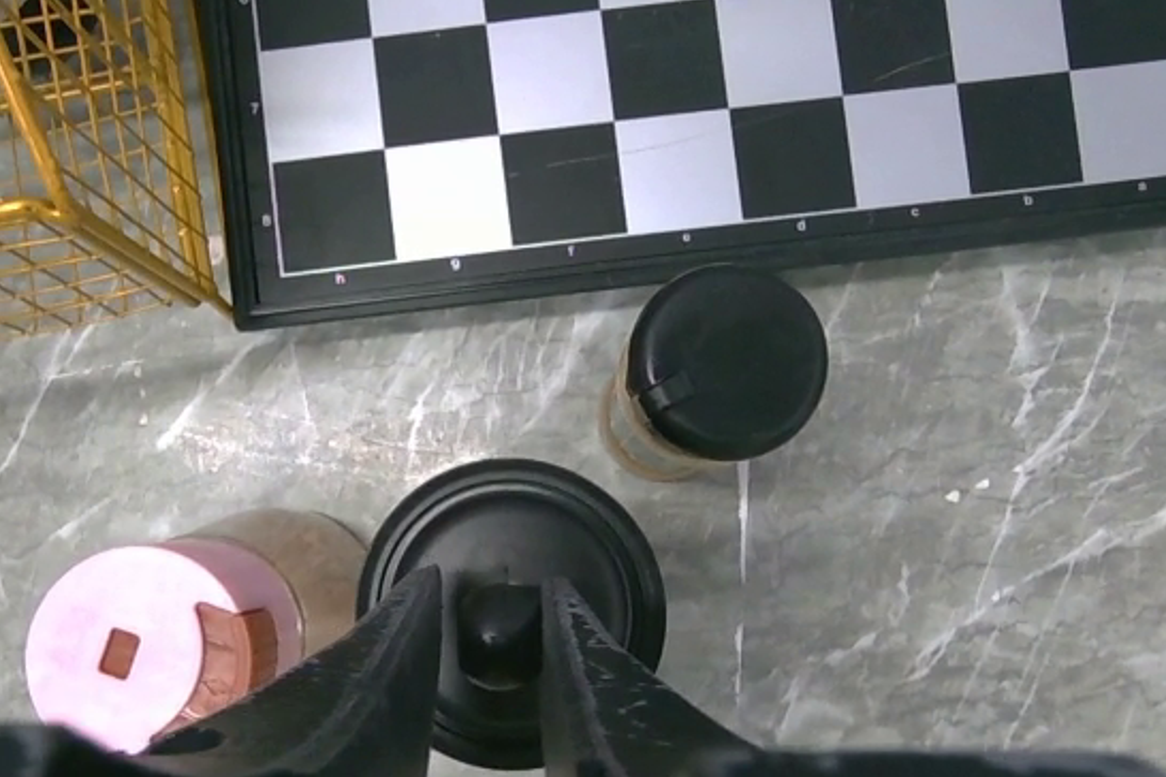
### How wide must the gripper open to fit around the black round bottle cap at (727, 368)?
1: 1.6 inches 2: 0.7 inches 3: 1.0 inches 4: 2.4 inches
1

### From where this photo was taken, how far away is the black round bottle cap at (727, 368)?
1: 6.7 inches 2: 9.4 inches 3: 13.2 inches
1

